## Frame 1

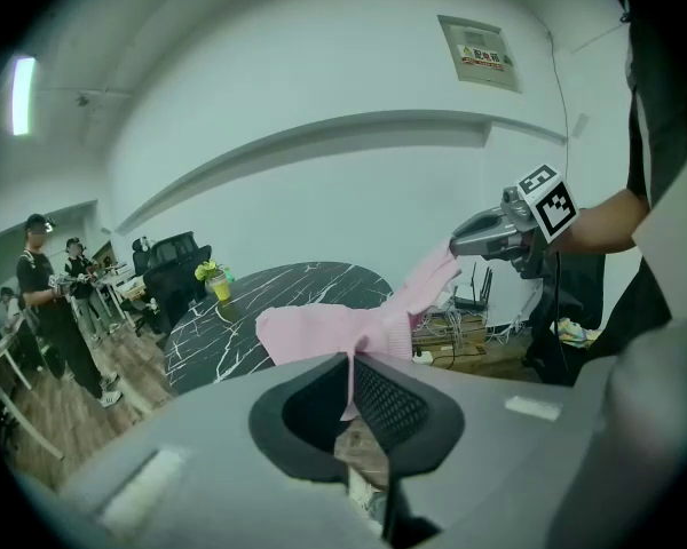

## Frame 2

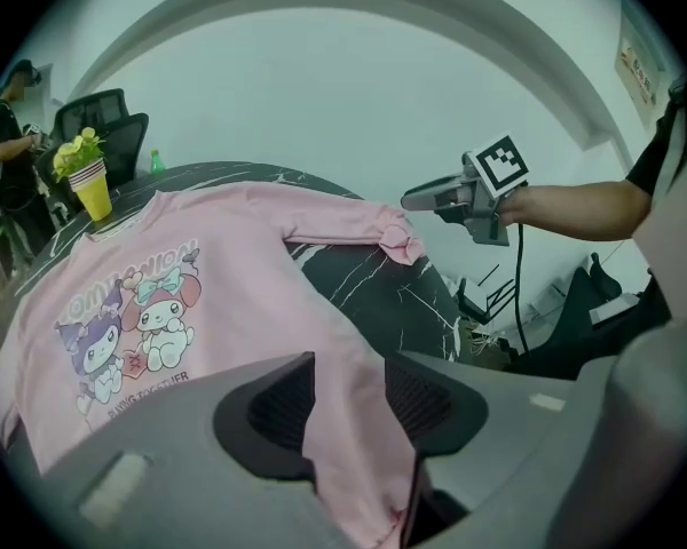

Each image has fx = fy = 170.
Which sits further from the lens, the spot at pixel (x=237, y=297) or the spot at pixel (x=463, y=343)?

The spot at pixel (x=463, y=343).

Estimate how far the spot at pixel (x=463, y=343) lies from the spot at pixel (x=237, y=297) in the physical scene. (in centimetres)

26.5 cm.

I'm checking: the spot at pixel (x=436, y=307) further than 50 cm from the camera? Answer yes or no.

No.

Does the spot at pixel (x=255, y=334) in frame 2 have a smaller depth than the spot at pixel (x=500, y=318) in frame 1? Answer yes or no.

Yes.

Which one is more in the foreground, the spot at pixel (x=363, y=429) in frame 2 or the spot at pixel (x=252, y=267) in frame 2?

The spot at pixel (x=363, y=429) in frame 2.

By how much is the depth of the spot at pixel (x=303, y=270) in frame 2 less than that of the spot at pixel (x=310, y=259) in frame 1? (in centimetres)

102.2 cm.

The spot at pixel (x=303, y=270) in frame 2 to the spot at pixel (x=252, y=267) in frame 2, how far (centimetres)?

6.1 cm.

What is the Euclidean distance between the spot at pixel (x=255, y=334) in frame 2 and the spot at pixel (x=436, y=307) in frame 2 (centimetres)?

22.1 cm.

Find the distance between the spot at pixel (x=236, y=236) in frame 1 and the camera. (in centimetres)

127.3 cm.

